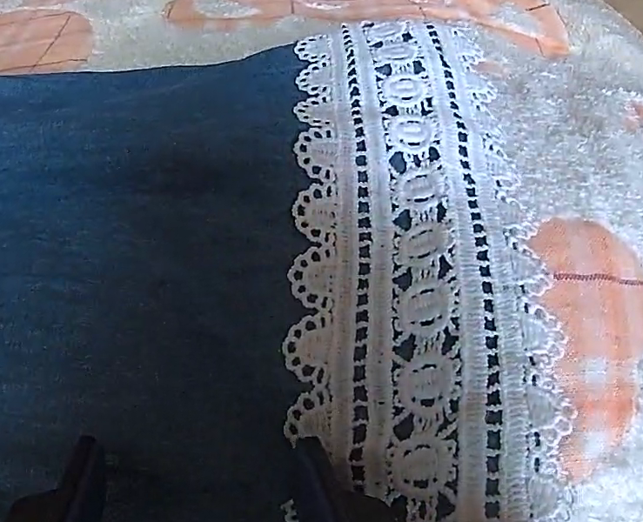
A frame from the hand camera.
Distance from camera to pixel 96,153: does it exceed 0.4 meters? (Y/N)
N.
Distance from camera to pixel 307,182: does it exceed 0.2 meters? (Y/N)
N.
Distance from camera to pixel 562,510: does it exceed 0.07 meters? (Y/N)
Y.
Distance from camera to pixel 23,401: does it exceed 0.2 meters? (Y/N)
N.
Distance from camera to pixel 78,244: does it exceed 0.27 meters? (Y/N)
N.
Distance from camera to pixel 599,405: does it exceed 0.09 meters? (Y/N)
Y.
